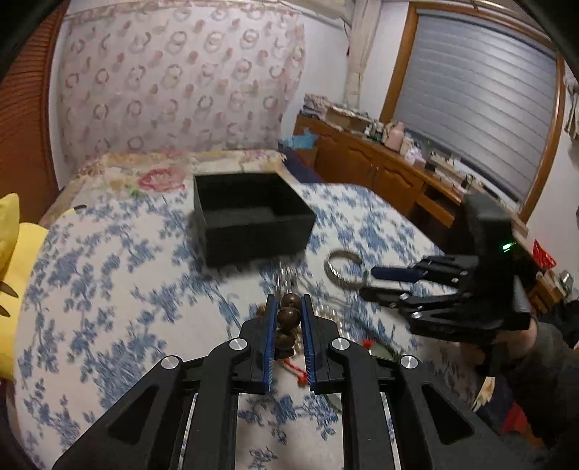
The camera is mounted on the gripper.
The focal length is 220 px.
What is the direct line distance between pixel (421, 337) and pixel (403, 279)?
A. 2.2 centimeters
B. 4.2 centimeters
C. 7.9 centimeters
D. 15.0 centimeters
C
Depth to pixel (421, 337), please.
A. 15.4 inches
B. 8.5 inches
B
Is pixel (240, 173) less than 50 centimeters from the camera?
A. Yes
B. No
A
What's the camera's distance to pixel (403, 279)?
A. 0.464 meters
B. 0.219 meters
B
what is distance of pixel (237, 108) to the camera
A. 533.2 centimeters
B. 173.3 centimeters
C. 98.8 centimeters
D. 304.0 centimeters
B
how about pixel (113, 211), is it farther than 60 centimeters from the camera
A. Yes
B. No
B
